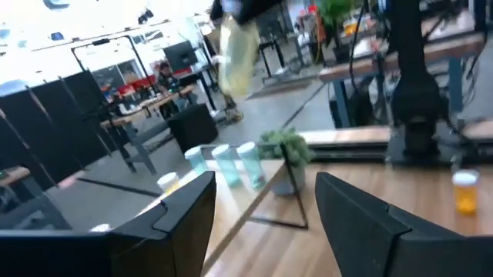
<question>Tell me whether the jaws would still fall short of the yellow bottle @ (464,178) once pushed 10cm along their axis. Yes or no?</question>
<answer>yes</answer>
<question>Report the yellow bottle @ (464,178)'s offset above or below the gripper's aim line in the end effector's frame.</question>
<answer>down: 11.6cm</answer>
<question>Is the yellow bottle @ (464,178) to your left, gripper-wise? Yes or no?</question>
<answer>no</answer>
